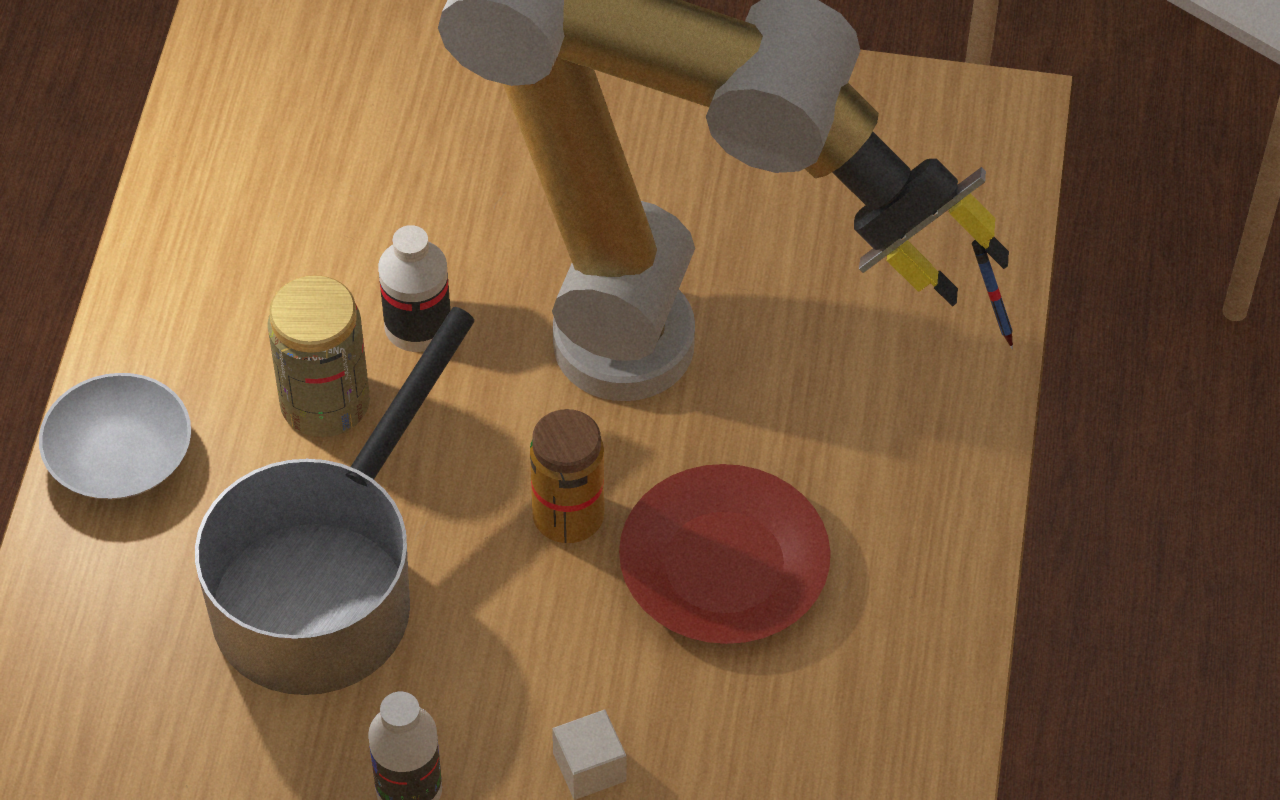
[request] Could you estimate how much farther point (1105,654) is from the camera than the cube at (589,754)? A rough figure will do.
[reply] 86 centimeters behind.
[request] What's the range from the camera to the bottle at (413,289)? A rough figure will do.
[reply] Looks like 266 centimeters.
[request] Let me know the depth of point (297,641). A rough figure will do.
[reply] About 246 centimeters.
